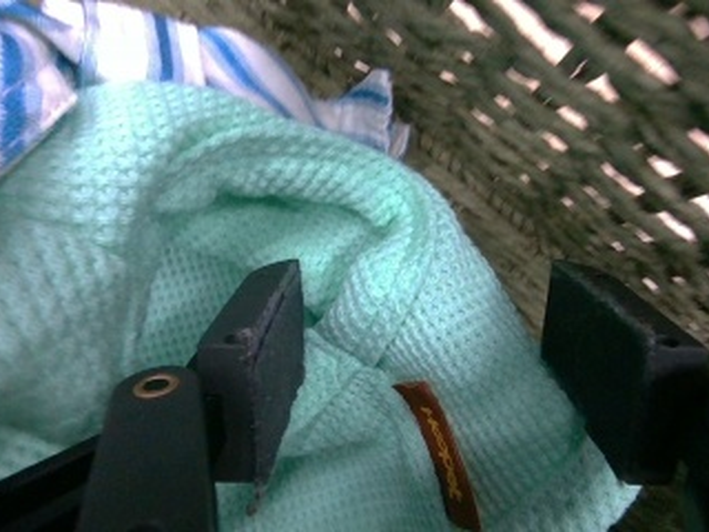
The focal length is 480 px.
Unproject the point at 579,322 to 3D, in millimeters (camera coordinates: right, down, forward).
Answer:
(41, 10, 85)

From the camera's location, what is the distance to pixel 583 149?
9.0 centimetres

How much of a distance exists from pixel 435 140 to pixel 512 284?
0.047m

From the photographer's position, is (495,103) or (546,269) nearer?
(495,103)

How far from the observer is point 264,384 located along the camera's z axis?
7.5 cm

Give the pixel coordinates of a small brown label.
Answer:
[444,466]

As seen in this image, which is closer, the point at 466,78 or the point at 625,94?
the point at 625,94

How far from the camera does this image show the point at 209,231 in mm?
101

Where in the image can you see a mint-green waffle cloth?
(391, 220)

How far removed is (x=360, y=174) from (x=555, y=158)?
4.2 cm

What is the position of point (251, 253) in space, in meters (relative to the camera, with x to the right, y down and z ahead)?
(-0.022, -0.003, 0.105)

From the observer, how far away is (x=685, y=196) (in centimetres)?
8.0

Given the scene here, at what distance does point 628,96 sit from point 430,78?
47mm

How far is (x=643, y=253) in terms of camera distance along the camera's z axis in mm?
104

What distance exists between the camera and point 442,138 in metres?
0.130

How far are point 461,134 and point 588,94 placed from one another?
4.5cm

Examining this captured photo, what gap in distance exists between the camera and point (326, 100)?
14.0 cm

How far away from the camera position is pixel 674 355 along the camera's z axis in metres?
0.066

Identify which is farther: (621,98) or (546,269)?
(546,269)
